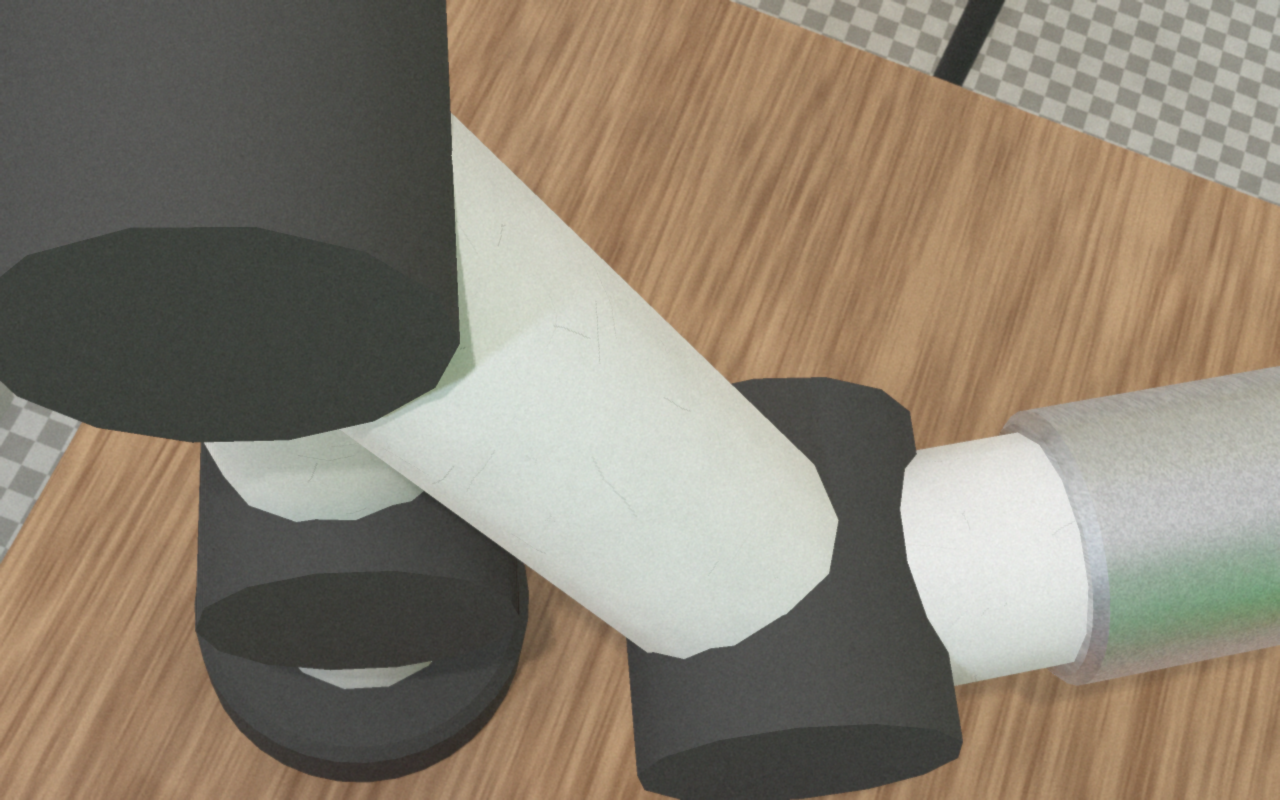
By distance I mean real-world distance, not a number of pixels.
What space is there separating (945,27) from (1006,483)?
1442 millimetres

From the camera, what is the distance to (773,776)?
1.401 feet

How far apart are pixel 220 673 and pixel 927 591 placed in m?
0.232

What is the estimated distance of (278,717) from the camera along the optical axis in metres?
0.522

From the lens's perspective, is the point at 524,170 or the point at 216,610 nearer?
the point at 216,610

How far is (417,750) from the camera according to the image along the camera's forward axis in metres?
0.526

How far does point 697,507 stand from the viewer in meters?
0.365

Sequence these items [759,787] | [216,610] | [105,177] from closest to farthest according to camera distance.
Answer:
[105,177]
[216,610]
[759,787]

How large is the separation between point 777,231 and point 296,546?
1.023ft

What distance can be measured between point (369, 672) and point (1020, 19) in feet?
4.788

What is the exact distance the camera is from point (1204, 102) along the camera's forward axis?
178.8 centimetres

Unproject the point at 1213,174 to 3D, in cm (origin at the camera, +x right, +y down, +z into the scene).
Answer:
(58.7, -23.1, 175.0)

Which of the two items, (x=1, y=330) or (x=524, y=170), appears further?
(x=524, y=170)

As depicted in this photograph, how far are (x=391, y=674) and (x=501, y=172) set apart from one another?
237 millimetres

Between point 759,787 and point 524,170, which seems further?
point 524,170

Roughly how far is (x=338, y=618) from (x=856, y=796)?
222 mm

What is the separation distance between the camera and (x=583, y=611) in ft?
1.921

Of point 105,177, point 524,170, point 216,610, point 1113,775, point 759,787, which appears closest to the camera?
point 105,177

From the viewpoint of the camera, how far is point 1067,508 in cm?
42.0

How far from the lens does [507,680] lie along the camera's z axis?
1.782 ft

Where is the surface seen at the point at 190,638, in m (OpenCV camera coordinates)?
(-0.148, 0.079, 0.564)

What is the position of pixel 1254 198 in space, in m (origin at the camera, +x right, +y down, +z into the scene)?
(0.251, -0.082, 0.698)

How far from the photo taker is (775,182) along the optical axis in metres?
0.671
